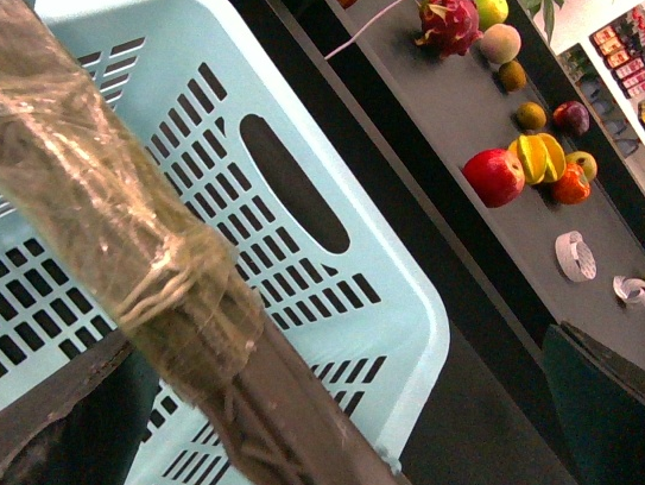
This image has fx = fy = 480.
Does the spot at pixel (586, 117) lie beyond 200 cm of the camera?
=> no
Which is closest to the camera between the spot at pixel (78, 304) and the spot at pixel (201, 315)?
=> the spot at pixel (201, 315)
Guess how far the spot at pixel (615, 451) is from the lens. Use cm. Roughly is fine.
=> 8 cm
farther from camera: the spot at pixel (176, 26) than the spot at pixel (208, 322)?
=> yes
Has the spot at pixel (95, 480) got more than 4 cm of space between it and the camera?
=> yes
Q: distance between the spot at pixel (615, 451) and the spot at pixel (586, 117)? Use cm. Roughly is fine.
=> 127 cm
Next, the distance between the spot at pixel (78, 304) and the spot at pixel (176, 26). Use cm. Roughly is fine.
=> 21 cm
